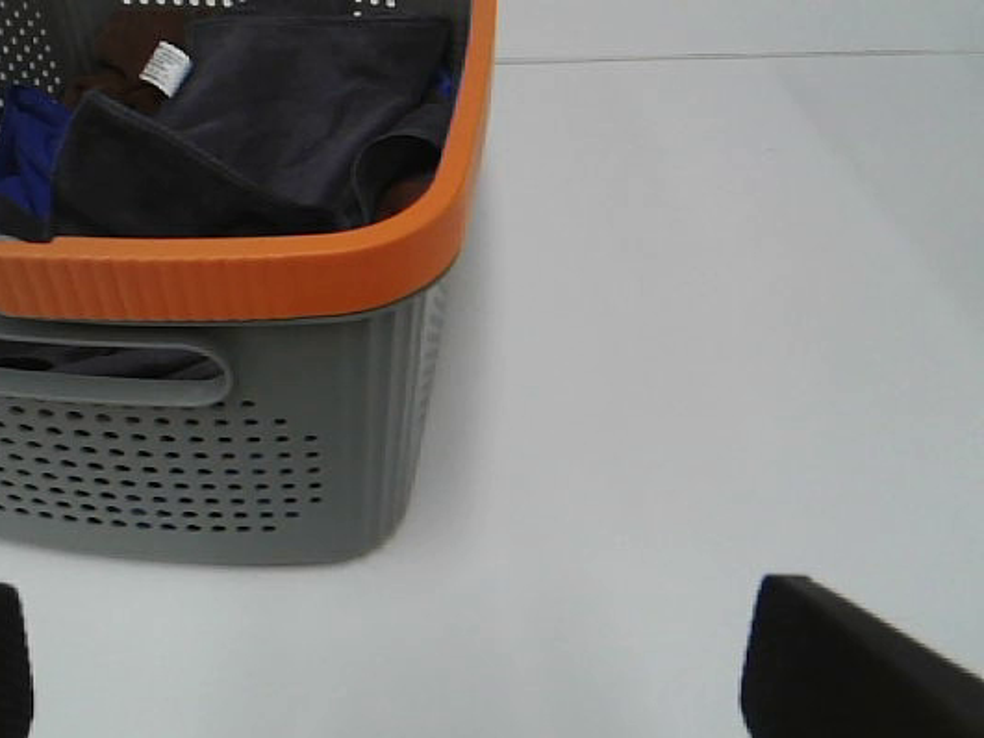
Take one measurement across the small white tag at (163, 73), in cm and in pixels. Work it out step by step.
Physical size ≈ 2.6 cm
Edges: (154, 87), (179, 50)
Size in the image = √((179 − 154)² + (87 − 50)²) = 45 px
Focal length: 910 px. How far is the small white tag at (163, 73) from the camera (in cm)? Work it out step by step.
Depth = focal length × physical size ÷ size in the image = 910 × 2.6 ÷ 45 = 52.6 cm
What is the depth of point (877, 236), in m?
0.572
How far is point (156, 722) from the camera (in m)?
0.361
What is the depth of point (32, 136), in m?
0.498
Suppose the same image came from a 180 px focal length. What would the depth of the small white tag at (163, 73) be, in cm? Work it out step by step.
Depth = focal length × physical size ÷ size in the image = 180 × 2.6 ÷ 45 = 10.4 cm
